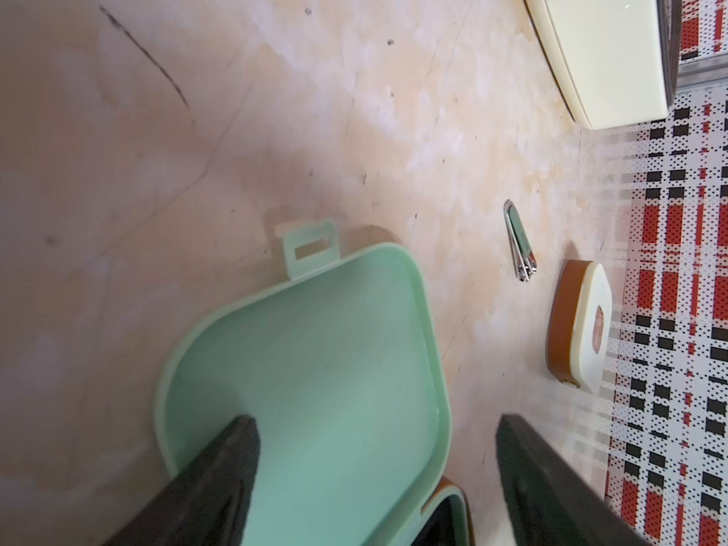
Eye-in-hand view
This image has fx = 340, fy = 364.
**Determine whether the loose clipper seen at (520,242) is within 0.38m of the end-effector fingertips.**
yes

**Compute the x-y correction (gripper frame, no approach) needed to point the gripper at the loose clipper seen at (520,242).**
right: 0.106m and down: 0.020m

